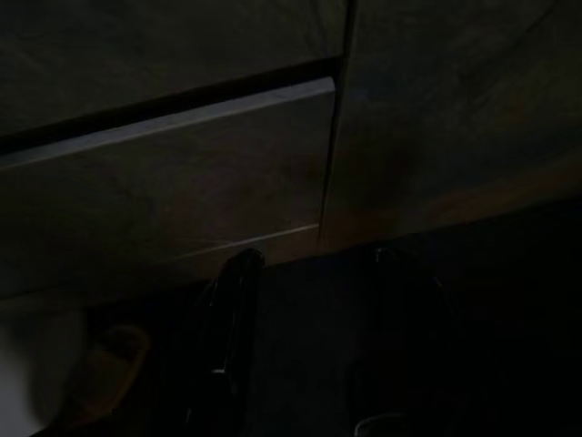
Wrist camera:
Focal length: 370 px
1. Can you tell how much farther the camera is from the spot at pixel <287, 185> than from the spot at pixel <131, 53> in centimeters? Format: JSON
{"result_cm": 15.5}
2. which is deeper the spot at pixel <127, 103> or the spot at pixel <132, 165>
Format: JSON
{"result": "spot at pixel <132, 165>"}
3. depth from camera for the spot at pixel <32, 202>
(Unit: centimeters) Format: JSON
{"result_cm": 19.2}
